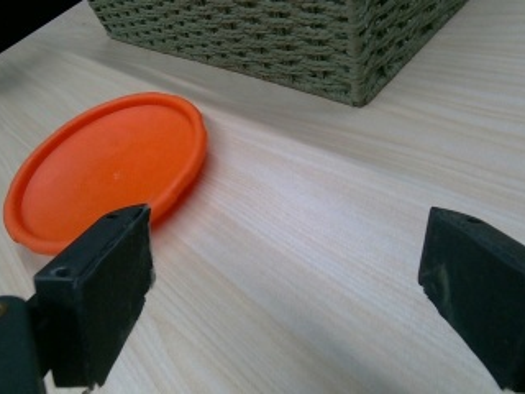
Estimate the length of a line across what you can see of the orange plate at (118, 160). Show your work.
Real span ≈ 15.1 cm
Opposite edges: (5, 202), (206, 137)
Span in the image = √((206 − 5)² + (202 − 137)²) = 211 px
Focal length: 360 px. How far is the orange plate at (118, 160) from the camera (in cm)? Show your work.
Distance = focal length × real span / span in the image = 360 × 15.1 / 211 = 25.8 cm
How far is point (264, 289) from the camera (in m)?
0.172
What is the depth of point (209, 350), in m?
0.162
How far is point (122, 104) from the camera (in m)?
0.289
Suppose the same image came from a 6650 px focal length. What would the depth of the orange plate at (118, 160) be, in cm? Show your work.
Distance = focal length × real span / span in the image = 6650 × 15.1 / 211 = 475.9 cm
